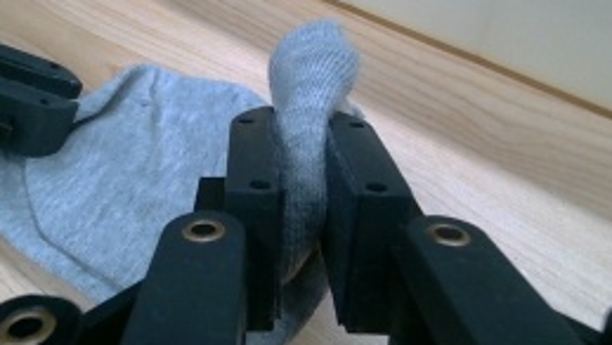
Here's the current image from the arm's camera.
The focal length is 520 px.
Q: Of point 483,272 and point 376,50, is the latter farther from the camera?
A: yes
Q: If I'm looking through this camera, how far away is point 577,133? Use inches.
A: 7.2 in
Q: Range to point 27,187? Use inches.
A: 6.6 in
